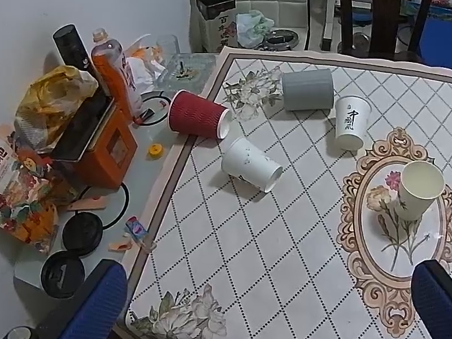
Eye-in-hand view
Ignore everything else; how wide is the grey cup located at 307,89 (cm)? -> 10.3 cm
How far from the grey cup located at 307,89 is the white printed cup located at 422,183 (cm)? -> 30.2 cm
